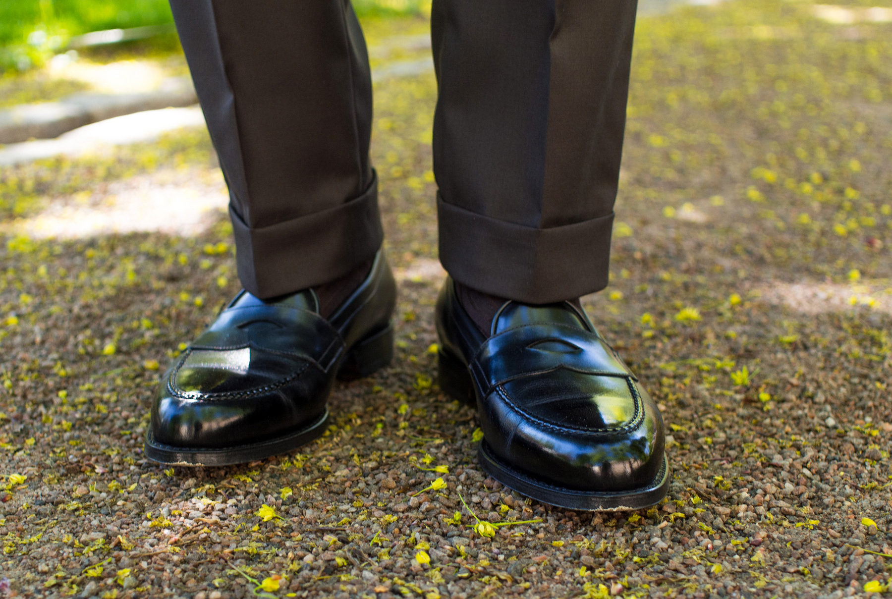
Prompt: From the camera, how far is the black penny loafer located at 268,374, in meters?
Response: about 0.673 meters

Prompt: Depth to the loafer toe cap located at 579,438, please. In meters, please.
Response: about 0.613 meters

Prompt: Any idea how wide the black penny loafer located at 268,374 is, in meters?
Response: about 0.103 meters

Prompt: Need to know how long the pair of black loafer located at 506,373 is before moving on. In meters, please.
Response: about 0.310 meters

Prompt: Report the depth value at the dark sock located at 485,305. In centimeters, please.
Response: about 70.3 centimeters

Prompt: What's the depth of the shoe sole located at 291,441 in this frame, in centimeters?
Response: about 68.1 centimeters

